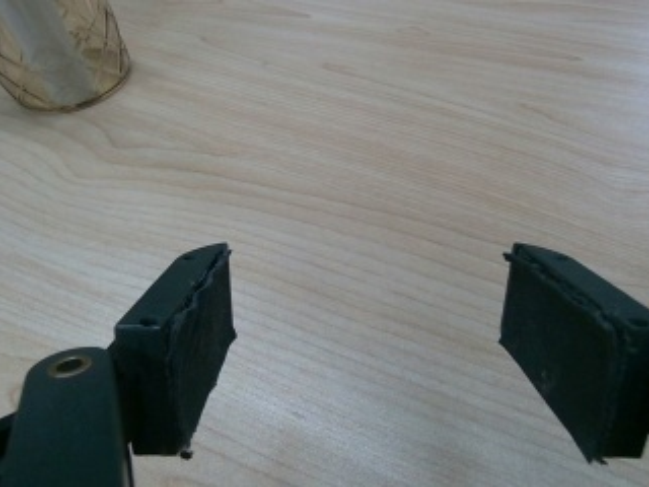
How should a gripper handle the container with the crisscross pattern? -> Grip it gently and keep it upright.
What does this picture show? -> Two dark gripper fingers are open above a pale wood-grain surface, with part of a container with a crisscross pattern at the top left.
how far away is pixel (424,463) from the camera in this shot
[inches] A rough figure will do. Return JSON. -> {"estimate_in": 5}
Looking at this photo, what's the depth of the point at (41,55), in inches? A rough figure will do. Return JSON. -> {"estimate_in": 9}
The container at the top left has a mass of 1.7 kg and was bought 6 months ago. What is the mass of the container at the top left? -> 1.7 kg
Quick check: how far is the point at (41,55) from pixel (43,337), in inches? A rough figure will do. Return JSON. -> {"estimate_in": 6}
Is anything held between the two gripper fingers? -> No, the space between the fingers is empty.
